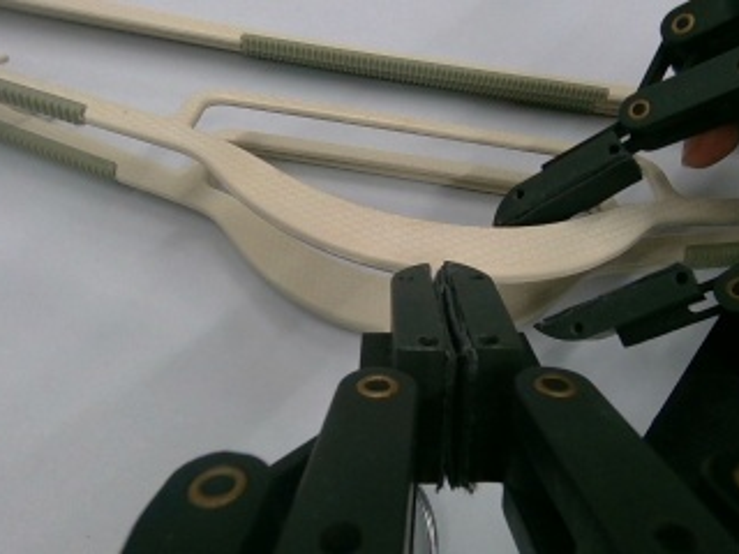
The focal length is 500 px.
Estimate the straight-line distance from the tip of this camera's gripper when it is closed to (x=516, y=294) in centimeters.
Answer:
6.1

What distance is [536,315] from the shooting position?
0.550ft

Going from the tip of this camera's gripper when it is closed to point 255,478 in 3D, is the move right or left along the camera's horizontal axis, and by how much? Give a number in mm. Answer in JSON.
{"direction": "left", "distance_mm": 26}

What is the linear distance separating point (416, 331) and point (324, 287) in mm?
86

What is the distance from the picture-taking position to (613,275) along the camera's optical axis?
17.7 cm

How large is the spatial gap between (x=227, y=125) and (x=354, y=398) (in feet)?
0.51

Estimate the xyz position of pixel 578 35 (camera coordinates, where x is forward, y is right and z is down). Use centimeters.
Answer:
(23.5, 10.0, -11.6)

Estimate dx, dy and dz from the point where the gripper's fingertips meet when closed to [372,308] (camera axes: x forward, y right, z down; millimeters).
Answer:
(47, -12, 2)

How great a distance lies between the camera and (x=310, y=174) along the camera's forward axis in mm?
188

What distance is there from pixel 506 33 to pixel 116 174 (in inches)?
7.08

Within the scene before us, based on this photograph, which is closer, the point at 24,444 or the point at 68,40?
the point at 24,444

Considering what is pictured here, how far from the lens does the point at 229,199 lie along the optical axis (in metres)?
0.17

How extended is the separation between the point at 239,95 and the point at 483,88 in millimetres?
101

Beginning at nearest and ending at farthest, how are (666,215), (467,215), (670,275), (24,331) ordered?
1. (670,275)
2. (666,215)
3. (24,331)
4. (467,215)

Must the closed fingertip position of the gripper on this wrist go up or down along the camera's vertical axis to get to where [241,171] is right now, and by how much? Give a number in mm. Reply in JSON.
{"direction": "up", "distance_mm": 31}

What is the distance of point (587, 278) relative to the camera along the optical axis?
0.572 feet

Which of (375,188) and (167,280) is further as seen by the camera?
(375,188)

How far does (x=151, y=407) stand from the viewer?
0.15 m

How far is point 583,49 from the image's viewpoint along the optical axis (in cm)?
23.1

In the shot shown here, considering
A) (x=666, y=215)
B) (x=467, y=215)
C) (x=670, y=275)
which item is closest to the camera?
(x=670, y=275)

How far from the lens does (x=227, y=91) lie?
0.628 feet

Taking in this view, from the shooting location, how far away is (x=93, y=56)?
0.20m

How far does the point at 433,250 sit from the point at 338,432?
0.172 ft

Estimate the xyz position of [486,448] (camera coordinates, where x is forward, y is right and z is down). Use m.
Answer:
(0.076, 0.018, 0.026)

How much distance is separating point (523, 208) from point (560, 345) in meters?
0.05

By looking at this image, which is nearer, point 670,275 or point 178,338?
point 670,275

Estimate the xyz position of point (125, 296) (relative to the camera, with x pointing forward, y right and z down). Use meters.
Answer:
(0.161, -0.077, 0.006)
